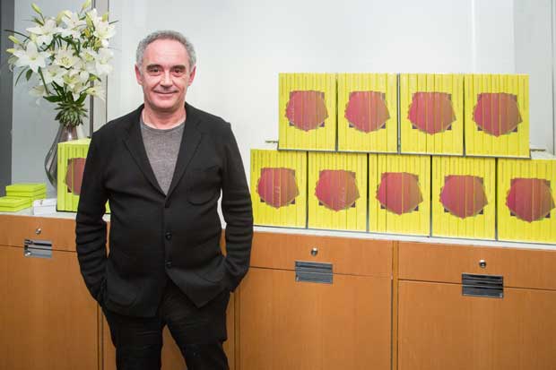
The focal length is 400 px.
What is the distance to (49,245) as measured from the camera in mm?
1827

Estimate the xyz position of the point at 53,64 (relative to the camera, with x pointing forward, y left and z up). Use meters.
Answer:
(1.88, 1.06, 0.57)

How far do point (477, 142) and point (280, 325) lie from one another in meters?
1.07

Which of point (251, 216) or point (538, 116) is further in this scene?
point (538, 116)

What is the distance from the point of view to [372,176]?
1.60 metres

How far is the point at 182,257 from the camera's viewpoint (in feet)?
4.55

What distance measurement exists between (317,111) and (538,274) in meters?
1.01

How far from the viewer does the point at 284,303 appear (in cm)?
164

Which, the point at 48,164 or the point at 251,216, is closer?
the point at 251,216

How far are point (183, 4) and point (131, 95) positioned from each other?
0.60 meters

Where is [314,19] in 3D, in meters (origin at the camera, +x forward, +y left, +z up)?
(2.08, -0.19, 0.87)

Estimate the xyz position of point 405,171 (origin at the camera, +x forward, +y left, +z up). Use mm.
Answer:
(1574, -506, 53)

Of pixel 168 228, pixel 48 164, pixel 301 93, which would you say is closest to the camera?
pixel 168 228

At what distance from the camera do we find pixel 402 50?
200cm

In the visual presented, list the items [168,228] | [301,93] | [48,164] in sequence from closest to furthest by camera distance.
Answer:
[168,228] < [301,93] < [48,164]

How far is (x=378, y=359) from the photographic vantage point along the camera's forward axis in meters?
1.56

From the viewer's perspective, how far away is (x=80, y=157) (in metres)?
1.90

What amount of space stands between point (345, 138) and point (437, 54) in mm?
778

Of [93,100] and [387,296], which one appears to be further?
[93,100]

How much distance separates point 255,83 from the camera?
217cm

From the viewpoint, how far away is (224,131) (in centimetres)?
149

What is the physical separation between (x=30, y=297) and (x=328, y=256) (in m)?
1.40

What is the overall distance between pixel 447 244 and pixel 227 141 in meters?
0.91
